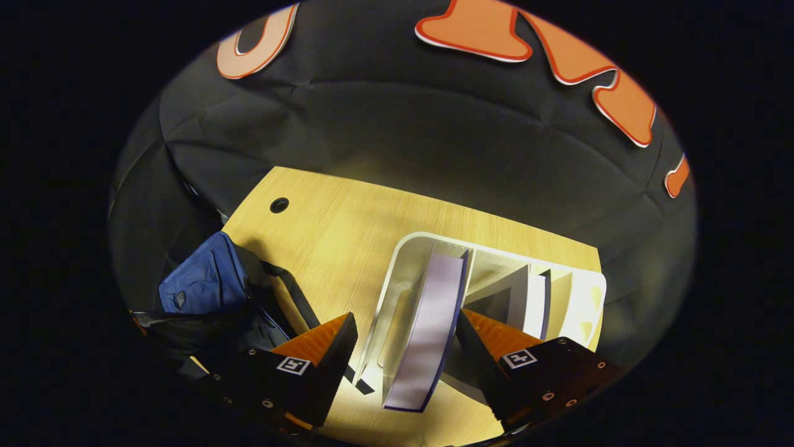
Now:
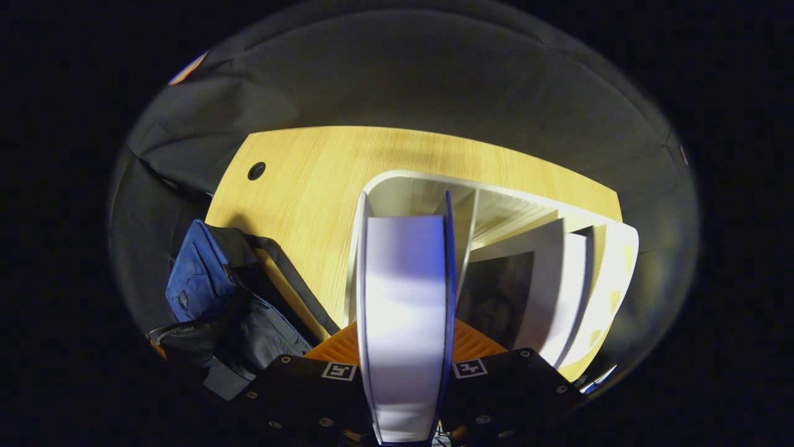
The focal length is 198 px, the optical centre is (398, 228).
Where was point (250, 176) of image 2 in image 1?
[272, 208]
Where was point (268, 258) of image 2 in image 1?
[280, 286]
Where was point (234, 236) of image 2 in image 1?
[251, 258]
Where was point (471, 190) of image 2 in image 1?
[470, 249]
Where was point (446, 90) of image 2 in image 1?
[458, 167]
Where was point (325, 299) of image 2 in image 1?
hidden
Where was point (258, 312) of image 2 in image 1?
[260, 331]
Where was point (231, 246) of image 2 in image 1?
[249, 265]
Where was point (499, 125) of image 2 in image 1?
[495, 196]
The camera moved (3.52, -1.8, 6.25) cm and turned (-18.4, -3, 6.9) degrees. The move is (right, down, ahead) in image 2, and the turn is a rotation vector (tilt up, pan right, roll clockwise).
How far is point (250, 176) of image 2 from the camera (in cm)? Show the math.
In image 1: (272, 208)
Lens distortion: too large to triangulate
Estimated depth ≈ 37.0 cm
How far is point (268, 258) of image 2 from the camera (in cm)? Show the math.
In image 1: (280, 286)
Lens distortion: too large to triangulate
Estimated depth ≈ 30.8 cm
